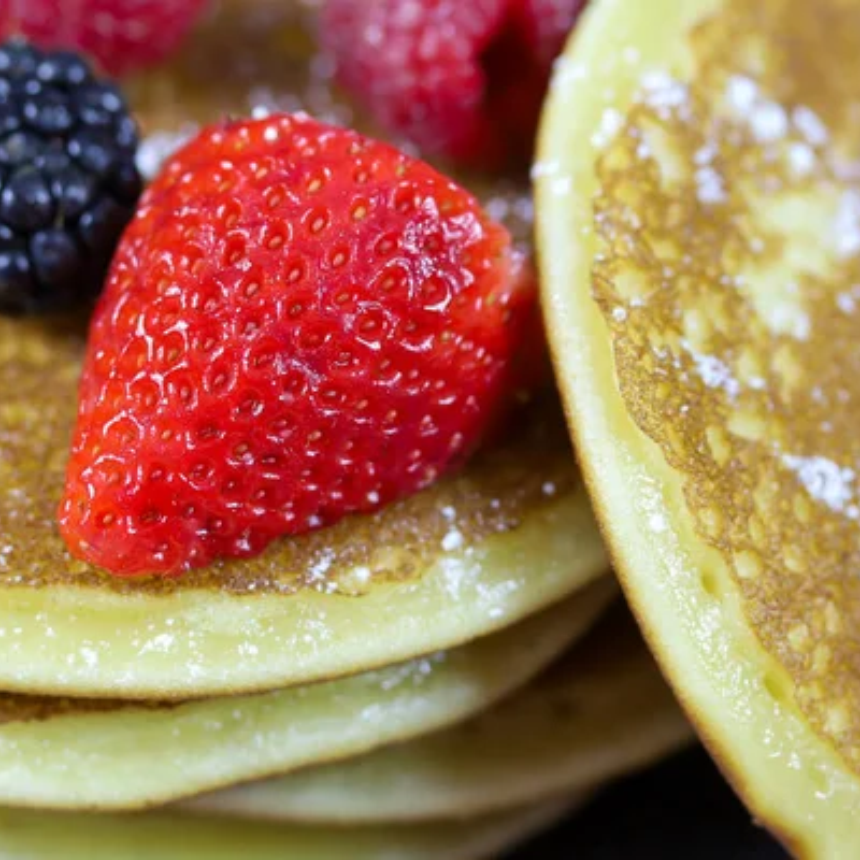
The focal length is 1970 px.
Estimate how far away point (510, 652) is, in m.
0.17
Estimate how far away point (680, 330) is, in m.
0.17
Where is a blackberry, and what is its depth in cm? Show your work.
Position in the image: (29, 177)
Opposite edges: (20, 44), (35, 312)
Span in the image = √((35 - 20)² + (312 - 44)²) = 268 px
True span ≈ 2.3 cm
Distance = focal length × true span / span in the image = 1970 × 2.3 / 268 = 16.9 cm
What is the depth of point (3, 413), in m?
0.17
